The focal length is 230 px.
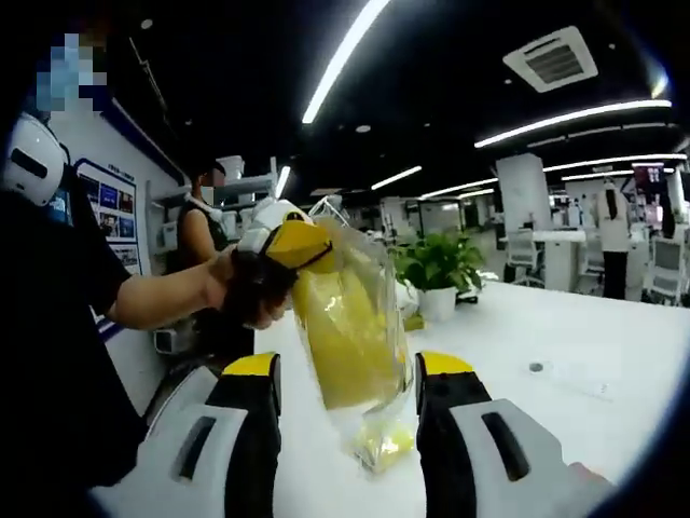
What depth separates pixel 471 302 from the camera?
33.13 inches

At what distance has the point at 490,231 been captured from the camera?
4649mm

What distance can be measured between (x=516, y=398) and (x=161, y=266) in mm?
2882

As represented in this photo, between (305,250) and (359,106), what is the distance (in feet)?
10.878

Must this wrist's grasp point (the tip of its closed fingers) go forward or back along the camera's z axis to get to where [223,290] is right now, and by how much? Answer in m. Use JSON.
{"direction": "forward", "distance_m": 0.091}

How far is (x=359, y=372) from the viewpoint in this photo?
0.089 metres

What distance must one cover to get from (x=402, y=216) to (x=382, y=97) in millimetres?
3189

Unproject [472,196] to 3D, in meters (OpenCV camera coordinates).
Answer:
(3.026, -1.406, 4.775)

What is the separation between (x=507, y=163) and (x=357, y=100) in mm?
3977

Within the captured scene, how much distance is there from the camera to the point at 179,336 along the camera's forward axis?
4.587 feet

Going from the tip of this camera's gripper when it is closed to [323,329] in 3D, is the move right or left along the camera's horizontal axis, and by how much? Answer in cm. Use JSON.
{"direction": "left", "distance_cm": 2.1}

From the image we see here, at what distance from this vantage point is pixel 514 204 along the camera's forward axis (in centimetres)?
411.8

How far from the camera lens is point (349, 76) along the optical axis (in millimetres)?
2050

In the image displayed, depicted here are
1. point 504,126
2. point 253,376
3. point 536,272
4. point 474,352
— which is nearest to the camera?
point 253,376

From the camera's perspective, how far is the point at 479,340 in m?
0.559

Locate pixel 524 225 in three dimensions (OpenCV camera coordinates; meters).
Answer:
(3.993, -0.683, 3.963)

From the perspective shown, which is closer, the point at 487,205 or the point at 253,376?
the point at 253,376

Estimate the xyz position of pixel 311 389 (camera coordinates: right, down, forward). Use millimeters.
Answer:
(-88, 328, 487)

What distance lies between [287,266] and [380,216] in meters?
5.504

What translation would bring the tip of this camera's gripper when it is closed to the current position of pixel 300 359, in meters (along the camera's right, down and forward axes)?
(-0.155, 0.267, 0.514)

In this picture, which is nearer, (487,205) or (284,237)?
(284,237)

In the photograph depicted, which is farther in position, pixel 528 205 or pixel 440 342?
pixel 528 205

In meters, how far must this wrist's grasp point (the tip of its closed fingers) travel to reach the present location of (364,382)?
0.038

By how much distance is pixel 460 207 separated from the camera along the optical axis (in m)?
4.889

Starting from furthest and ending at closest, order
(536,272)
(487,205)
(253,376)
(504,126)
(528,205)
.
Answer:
(487,205) → (528,205) → (504,126) → (536,272) → (253,376)

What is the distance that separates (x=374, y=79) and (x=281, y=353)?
287.9 centimetres

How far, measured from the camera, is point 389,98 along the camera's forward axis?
2.538 meters
